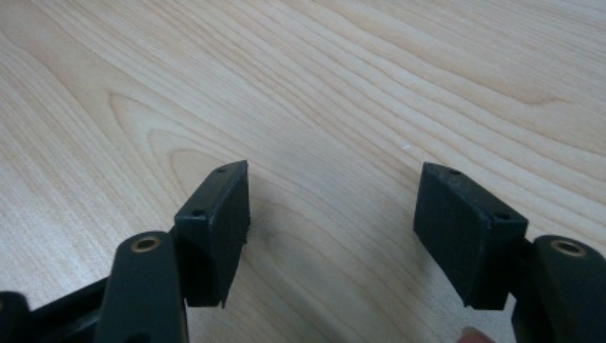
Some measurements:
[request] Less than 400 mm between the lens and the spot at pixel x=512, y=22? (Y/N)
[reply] Y.
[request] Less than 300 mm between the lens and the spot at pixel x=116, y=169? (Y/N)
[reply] Y.
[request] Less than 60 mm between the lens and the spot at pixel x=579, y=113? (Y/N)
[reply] N.
